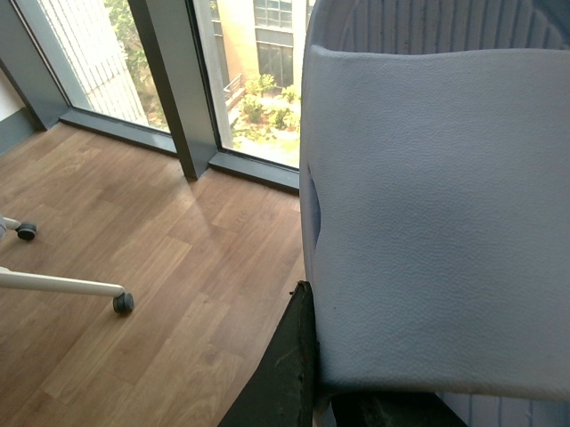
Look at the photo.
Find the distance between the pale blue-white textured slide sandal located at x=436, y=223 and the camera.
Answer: 2.6 in
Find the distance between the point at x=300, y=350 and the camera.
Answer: 2.6 in
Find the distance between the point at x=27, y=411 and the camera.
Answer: 30.4 in
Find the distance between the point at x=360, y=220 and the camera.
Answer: 2.8 in
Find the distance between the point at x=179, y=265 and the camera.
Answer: 39.5 in
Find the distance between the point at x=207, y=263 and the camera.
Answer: 39.5 in
